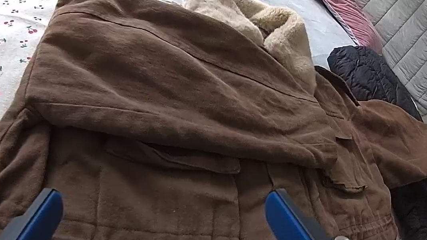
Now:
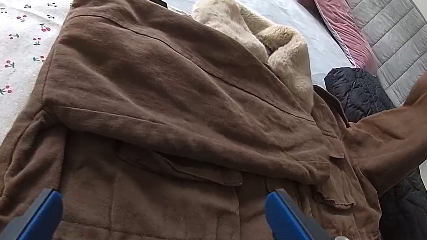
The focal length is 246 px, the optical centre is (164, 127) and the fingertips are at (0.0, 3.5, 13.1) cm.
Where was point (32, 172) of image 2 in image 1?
[15, 169]
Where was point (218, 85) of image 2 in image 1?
[209, 70]
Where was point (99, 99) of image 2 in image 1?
[81, 93]
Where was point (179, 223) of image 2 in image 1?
[170, 216]
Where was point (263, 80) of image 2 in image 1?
[259, 63]
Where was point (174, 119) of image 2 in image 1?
[161, 107]
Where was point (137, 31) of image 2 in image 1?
[120, 23]
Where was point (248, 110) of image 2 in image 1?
[244, 93]
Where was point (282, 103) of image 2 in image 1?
[282, 85]
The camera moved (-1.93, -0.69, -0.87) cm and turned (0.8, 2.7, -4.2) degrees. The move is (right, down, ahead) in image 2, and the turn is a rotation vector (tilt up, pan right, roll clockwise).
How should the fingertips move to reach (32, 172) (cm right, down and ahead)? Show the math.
Match in image 1: (15, 169)
Lens distortion: too large to triangulate
Depth by eye ≈ 13.8 cm
Right of the camera ≈ -8.4 cm
Down from the camera ≈ 2.8 cm
Offset = (right, down, depth) − fingertips = (-8.4, 2.8, 13.8) − (0.0, 3.5, 13.1) = (-8.4, -0.7, 0.7) cm
Between the fingers? no
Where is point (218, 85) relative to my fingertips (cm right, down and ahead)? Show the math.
Match in image 1: (209, 70)
Lens distortion: small
Without the rotation = (209, 70) rotated by (-0.8, -2.7, 4.2) degrees = (201, 77)
Disparity in x = 201 − 218 = -17 px
Pixels from centre = 201 − 164 = 37 px
Depth = (focal length × move right − pixels from centre × move ahead) / disparity = (246 × (-1.93) − 37 × (-0.87)) / (-17) = (-474.78 − (-32.19)) / (-17) = -442.59 / (-17) = 26.0 cm
Right of the camera ≈ 5.8 cm
Down from the camera ≈ -4.6 cm
Offset = (right, down, depth) − fingertips = (5.8, -4.6, 26.0) − (0.0, 3.5, 13.1) = (5.8, -8.1, 12.9) cm
Between the fingers? no
